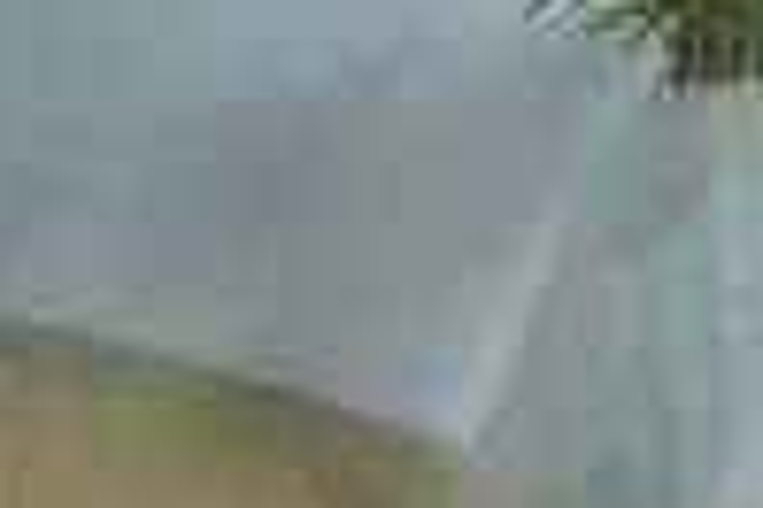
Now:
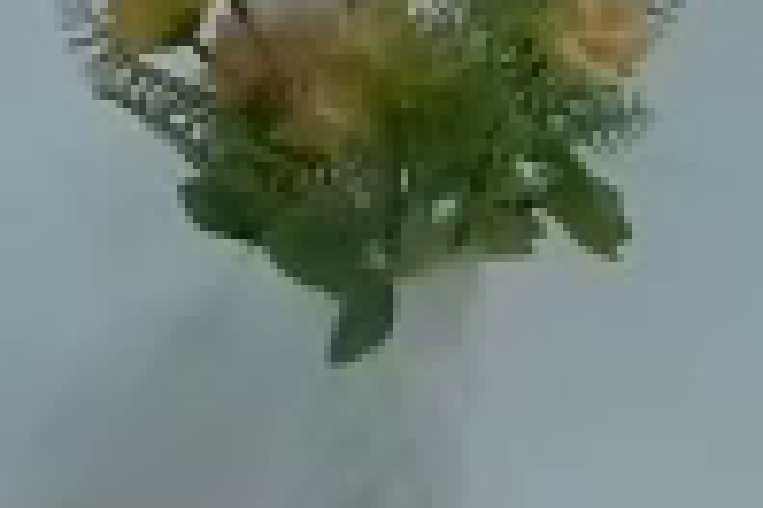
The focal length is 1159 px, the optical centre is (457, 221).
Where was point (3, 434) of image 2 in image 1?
[72, 211]
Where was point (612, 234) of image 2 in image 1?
out of view
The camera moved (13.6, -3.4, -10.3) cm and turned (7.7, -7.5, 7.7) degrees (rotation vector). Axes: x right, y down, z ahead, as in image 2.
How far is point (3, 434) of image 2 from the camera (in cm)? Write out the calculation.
In image 1: (72, 211)
Lens distortion: too large to triangulate
Depth by eye ≈ 53.7 cm
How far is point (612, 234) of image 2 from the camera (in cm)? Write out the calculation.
In image 1: out of view, so can't triangulate
Depth by eye ≈ 37.1 cm
